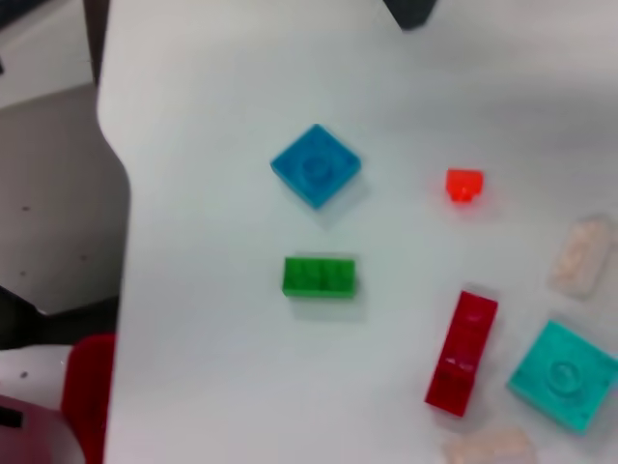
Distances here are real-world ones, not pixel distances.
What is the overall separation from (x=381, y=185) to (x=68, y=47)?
1.556ft

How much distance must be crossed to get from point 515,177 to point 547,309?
0.214ft

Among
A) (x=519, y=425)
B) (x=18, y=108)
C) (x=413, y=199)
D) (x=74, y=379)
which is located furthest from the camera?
(x=74, y=379)

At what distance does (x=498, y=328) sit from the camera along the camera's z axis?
0.818ft

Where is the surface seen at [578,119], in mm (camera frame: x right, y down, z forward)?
(128, -56, 286)

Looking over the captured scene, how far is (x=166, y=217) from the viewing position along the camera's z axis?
0.972 feet

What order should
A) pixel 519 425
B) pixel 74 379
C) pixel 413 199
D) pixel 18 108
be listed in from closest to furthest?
pixel 519 425 < pixel 413 199 < pixel 18 108 < pixel 74 379

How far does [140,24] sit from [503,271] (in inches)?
10.09

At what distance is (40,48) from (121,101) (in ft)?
1.192

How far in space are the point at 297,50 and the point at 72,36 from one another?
398 millimetres

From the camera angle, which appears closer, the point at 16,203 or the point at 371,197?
the point at 371,197

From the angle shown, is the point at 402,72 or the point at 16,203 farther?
the point at 16,203

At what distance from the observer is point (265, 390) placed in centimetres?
25.2

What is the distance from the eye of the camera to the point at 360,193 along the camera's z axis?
286mm

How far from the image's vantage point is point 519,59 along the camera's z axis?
0.305m

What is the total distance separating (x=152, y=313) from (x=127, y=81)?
0.144 m

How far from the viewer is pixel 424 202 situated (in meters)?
0.279

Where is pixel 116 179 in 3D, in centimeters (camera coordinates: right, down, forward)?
(-24.9, -7.1, 73.9)

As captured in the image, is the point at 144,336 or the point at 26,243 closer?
the point at 144,336

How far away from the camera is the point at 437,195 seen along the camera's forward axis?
0.279 meters

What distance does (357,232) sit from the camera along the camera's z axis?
0.277 meters

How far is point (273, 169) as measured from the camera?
293 mm

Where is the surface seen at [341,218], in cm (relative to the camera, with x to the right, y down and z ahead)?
(1.3, -0.8, 28.2)
